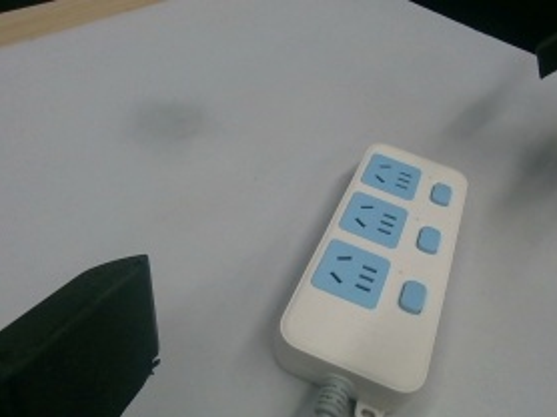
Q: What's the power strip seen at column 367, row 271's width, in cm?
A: 6.9 centimeters
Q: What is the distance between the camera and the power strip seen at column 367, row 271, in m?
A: 0.225 meters
